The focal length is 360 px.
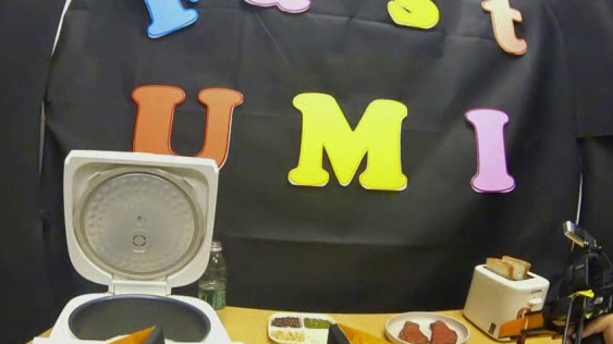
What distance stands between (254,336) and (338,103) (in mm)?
708

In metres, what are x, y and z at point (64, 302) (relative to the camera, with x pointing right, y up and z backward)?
(-0.709, -0.445, -0.785)

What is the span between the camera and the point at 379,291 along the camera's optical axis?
0.936 metres

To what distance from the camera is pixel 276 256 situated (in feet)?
2.958

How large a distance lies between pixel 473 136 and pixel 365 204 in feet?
1.346

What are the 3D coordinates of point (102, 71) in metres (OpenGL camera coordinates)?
(-0.584, 0.343, -0.852)

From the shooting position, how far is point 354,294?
3.036ft

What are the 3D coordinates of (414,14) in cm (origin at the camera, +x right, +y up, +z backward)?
(36.1, 56.9, -97.8)

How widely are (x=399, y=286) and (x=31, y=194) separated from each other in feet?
3.594

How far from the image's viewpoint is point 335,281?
92.0 cm

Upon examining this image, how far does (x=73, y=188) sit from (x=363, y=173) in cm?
72.2

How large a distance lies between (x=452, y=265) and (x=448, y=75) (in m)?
0.643

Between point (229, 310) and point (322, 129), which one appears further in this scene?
point (322, 129)

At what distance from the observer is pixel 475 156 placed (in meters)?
0.964

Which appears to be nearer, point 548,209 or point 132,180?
point 132,180

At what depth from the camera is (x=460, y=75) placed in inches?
37.57

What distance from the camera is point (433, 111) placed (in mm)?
966

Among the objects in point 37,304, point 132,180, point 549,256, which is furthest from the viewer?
point 549,256

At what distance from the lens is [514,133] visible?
0.953 m

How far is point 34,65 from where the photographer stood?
0.715 m

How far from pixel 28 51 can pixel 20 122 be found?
23.5cm

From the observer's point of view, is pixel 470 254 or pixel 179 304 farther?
pixel 470 254

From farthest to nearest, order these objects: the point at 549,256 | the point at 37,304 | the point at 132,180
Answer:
the point at 549,256, the point at 37,304, the point at 132,180
